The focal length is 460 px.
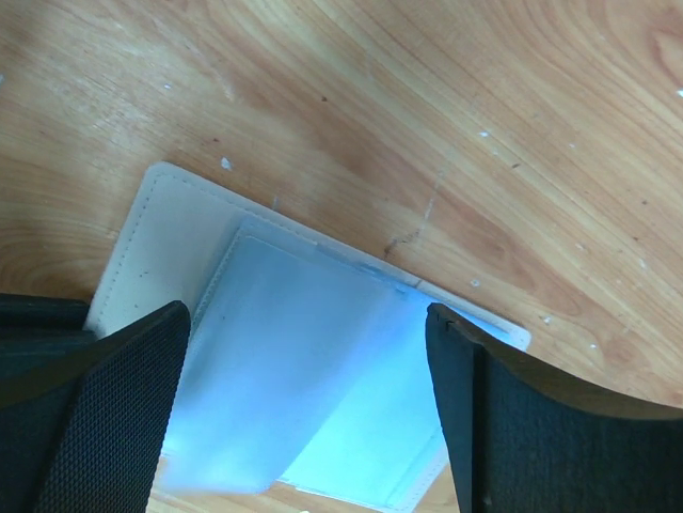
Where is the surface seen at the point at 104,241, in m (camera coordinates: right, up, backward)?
(-0.078, 0.005, -0.147)

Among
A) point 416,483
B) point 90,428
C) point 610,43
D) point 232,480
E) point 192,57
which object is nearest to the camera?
point 90,428

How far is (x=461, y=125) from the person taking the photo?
15.9cm

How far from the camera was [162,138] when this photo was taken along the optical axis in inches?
5.54

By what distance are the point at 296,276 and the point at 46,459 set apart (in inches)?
3.91

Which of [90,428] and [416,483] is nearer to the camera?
[90,428]

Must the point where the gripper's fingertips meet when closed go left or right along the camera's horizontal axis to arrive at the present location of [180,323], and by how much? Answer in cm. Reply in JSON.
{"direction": "left", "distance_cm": 3.8}

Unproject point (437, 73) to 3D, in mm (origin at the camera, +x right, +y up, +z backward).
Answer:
(31, 60, -151)

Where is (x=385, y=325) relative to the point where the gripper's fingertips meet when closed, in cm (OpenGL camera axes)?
(2.8, -0.8, -2.9)

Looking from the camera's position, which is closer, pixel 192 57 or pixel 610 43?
pixel 192 57

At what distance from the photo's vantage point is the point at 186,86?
13.7 centimetres

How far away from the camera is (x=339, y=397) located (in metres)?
0.18

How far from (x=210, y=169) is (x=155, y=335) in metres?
0.06

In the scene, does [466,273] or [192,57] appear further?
[466,273]

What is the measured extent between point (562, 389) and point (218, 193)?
114mm

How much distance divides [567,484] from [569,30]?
0.482ft

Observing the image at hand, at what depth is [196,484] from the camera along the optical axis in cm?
18.6

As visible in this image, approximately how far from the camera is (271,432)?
183 mm

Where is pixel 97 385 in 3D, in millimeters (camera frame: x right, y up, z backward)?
(-48, -25, -88)

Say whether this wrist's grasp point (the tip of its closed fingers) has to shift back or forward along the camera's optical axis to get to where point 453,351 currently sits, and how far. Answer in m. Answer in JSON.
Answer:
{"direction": "back", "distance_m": 0.029}

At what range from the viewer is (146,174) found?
0.470 feet

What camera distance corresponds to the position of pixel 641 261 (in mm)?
194

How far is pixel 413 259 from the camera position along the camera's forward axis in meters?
0.17

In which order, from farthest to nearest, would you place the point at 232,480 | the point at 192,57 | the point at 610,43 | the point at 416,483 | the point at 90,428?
1. the point at 416,483
2. the point at 232,480
3. the point at 610,43
4. the point at 192,57
5. the point at 90,428

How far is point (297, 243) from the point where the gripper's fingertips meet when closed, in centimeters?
2.6

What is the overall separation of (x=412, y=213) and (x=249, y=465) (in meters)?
0.12

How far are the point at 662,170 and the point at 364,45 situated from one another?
0.13 meters
